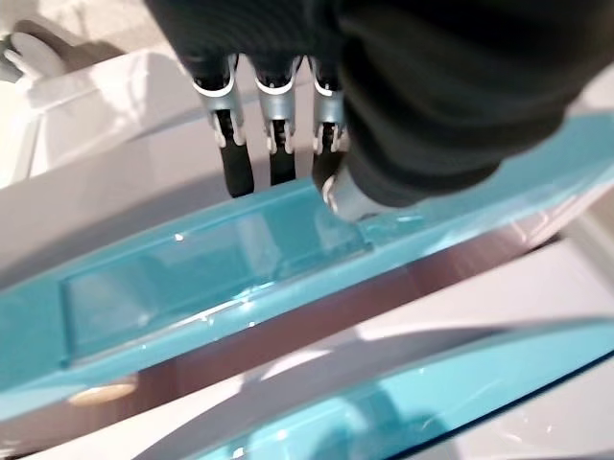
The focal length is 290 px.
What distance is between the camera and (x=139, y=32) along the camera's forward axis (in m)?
0.561

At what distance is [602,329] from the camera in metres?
0.167

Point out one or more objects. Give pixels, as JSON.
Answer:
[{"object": "blue handle", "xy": [193, 278]}]

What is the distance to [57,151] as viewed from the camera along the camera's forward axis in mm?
342

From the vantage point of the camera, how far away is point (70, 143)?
347mm

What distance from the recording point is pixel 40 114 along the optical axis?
394 millimetres

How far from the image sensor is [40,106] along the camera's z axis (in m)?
0.404

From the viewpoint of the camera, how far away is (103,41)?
55.4cm

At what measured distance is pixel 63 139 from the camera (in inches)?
13.91
